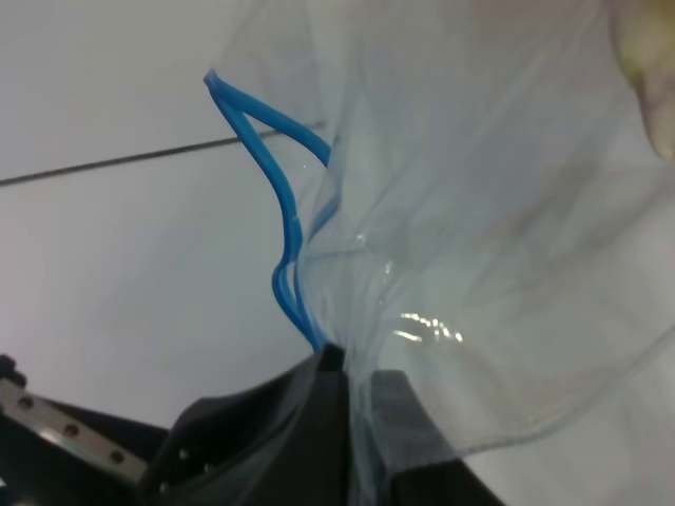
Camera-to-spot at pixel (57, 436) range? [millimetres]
94mm
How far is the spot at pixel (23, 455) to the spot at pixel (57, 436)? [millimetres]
5mm
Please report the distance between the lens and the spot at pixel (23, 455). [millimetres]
89mm
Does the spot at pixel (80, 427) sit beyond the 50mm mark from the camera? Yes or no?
yes
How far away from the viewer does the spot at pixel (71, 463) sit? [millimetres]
92mm
